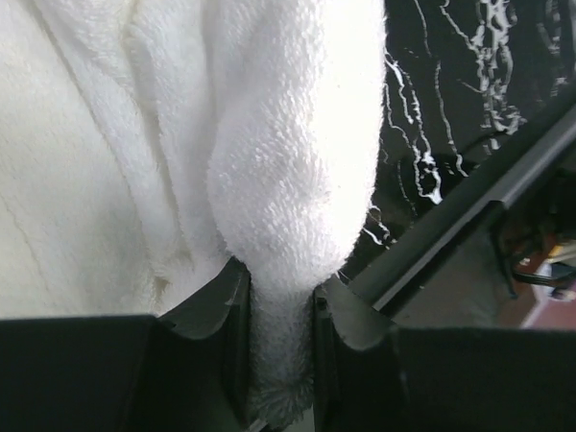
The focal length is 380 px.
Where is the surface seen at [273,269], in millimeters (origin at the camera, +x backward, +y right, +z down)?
(-101, -4, 14)

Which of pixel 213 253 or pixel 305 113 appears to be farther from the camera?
pixel 213 253

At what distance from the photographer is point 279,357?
103 millimetres

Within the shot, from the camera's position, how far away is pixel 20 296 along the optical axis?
0.457 feet

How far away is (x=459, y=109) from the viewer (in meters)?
0.28

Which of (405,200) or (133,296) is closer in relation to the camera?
(133,296)

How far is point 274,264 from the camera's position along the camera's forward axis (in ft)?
0.33

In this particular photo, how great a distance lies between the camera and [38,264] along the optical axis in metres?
0.14

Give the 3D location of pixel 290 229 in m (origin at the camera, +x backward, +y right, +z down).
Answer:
(-0.100, 0.001, 0.004)

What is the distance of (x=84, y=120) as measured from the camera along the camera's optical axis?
0.13m

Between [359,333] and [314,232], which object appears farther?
[314,232]

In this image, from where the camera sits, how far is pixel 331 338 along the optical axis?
71mm

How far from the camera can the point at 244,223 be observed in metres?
0.10

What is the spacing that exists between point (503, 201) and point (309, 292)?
0.913ft

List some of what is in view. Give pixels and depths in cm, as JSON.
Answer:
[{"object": "white towel", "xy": [287, 172], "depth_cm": 9.9}]

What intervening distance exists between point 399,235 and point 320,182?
6.75 inches

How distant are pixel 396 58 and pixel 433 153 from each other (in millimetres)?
72

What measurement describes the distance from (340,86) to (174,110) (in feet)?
0.22
